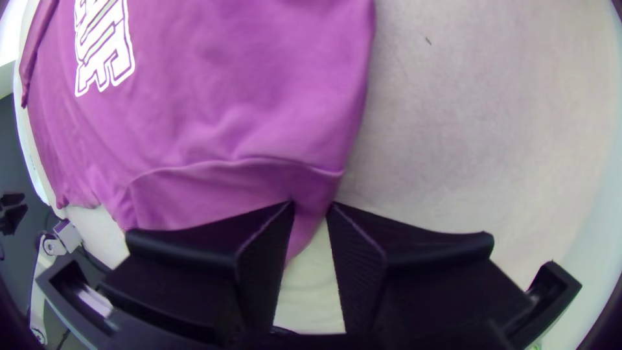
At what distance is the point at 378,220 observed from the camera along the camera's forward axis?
0.232ft

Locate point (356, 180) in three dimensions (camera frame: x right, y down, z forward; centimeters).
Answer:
(2.2, 1.6, 10.6)

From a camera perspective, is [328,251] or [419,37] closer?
[419,37]

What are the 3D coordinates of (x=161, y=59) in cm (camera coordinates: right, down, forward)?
(-7.6, -4.5, 8.7)

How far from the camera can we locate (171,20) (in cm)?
8.0

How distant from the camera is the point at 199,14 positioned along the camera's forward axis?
77 millimetres

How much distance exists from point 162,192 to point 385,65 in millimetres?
144

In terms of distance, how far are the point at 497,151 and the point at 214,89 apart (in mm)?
146

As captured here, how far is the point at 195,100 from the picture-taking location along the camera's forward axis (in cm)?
9.3

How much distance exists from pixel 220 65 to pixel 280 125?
1.49 inches

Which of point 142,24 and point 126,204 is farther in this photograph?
point 126,204

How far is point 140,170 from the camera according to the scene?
11.2cm

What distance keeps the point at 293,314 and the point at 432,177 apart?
18.5cm

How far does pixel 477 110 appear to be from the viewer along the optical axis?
84 millimetres

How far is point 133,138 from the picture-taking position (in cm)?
10.5

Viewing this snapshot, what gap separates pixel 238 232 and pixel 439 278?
52 millimetres

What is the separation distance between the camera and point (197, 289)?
33 mm

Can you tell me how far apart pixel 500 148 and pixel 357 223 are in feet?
0.307

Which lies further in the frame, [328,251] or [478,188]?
[328,251]

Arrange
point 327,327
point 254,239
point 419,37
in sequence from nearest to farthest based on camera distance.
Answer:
point 254,239
point 419,37
point 327,327

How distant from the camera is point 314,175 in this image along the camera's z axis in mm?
96

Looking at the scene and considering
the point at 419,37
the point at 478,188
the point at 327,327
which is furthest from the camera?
the point at 327,327

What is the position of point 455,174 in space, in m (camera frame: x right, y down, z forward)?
(0.074, 0.013, 0.098)
